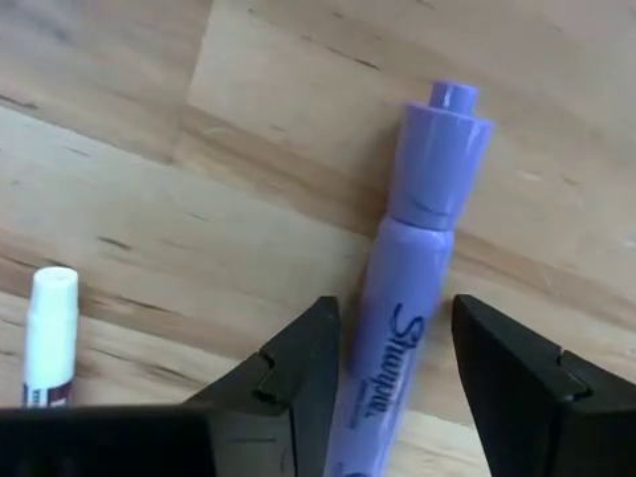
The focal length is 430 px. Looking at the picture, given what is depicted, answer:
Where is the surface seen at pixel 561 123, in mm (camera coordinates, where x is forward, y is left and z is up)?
(99, -59, 28)

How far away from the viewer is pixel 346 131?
98 millimetres

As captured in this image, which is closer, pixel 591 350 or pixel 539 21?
pixel 539 21

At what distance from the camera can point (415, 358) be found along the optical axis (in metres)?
0.104

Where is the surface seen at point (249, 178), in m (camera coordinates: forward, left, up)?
(0.101, 0.015, 0.014)

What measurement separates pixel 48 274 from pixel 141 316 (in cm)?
2.2

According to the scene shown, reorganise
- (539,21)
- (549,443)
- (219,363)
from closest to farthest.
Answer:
(549,443)
(539,21)
(219,363)

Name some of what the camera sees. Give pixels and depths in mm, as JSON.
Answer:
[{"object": "purple marker", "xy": [406, 292], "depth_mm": 97}]

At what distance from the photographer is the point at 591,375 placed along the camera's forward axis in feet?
0.199

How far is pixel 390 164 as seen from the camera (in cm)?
10.1

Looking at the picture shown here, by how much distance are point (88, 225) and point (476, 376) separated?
9.2cm

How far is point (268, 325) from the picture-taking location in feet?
0.373

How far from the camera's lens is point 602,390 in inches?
2.24

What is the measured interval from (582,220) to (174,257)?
0.105m

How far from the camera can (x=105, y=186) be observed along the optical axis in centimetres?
10.0

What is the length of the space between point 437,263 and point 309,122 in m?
0.043

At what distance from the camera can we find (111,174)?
10.0 centimetres

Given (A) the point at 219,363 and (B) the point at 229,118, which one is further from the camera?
(A) the point at 219,363
